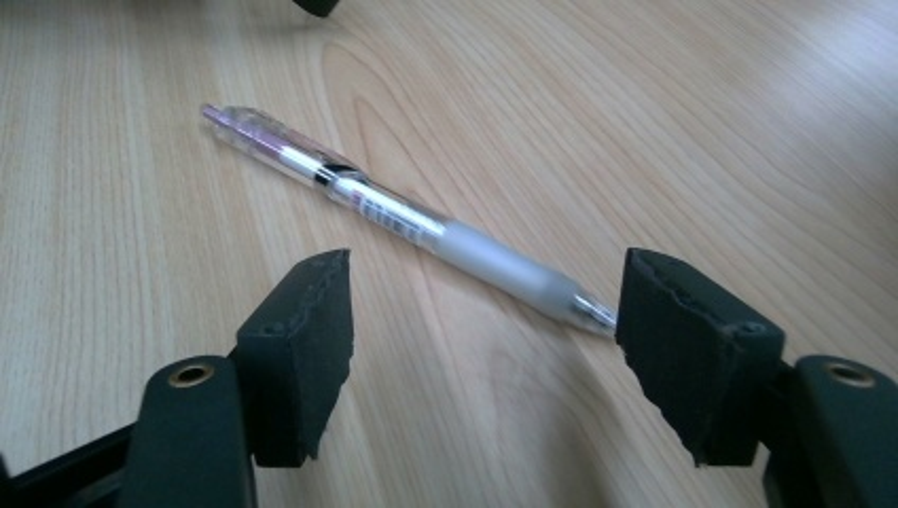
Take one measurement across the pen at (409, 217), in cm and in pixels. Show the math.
Physical size ~ 1.0 cm
Edge pixels: (399, 236), (416, 205)
Size in the image = sqrt((416 - 399)**2 + (236 - 205)**2) = 35 px
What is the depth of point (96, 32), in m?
0.187
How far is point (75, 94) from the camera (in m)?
0.164
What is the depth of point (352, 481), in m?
0.098
